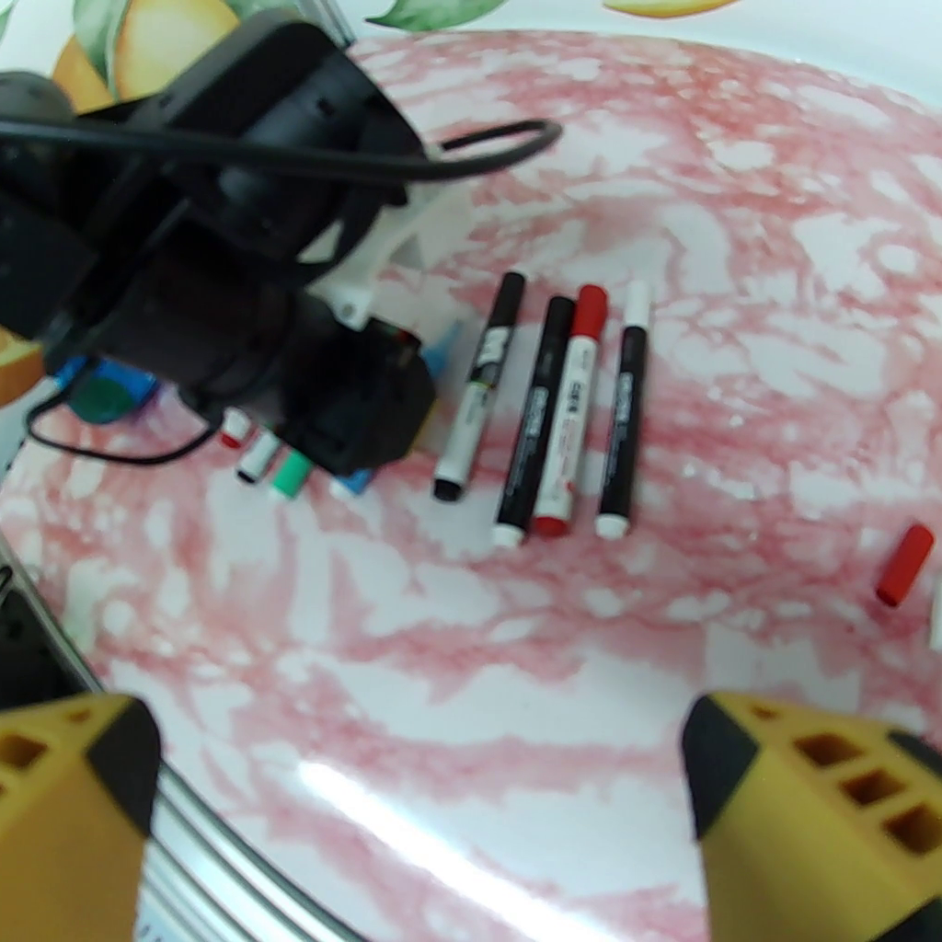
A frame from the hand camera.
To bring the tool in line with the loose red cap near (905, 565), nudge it right.
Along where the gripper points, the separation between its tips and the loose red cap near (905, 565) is 9.6cm.
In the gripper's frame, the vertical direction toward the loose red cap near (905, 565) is down.
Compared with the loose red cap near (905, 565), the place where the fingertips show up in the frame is lower.
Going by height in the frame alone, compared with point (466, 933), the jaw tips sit higher.
